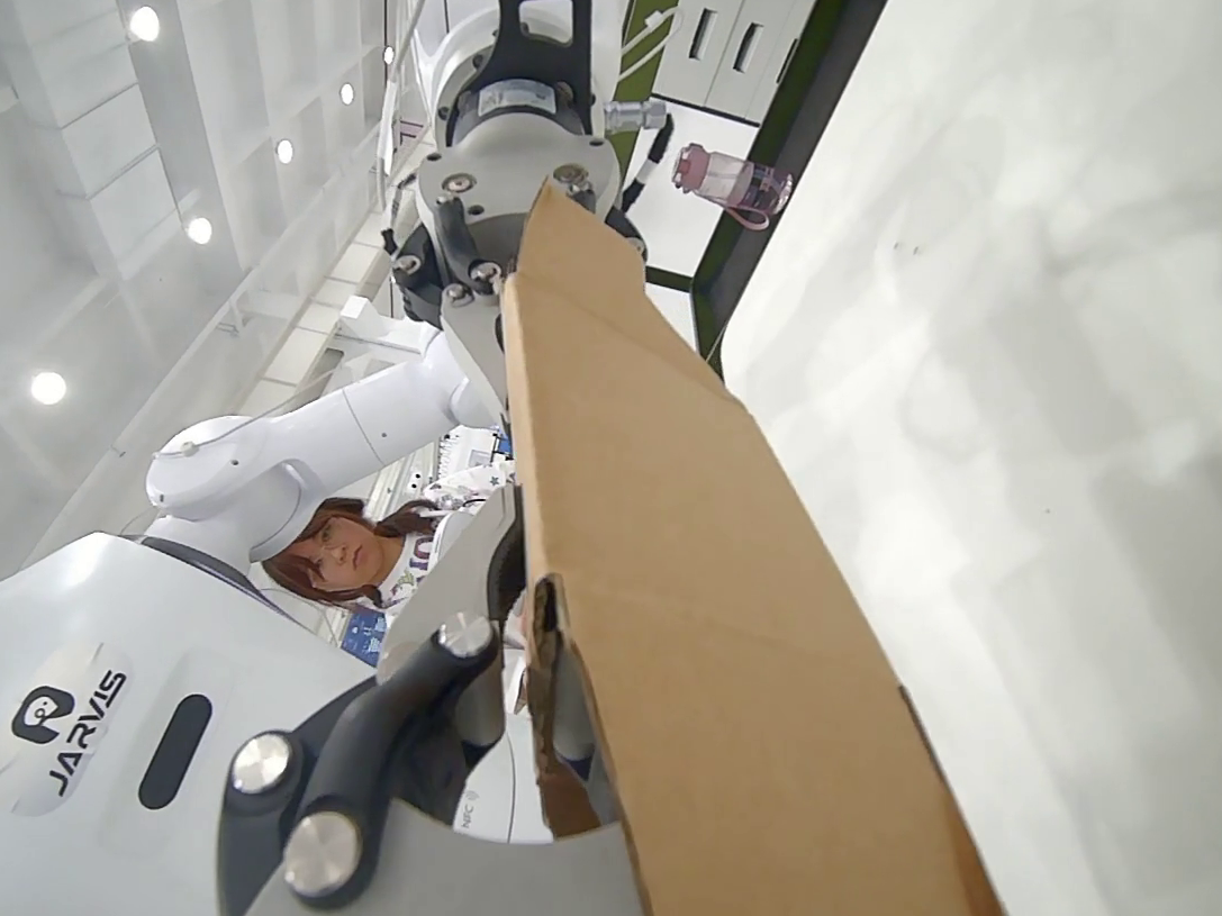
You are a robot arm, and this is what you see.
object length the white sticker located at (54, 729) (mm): 99
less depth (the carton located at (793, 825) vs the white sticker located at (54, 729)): carton
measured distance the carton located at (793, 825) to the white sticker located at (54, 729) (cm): 41.3
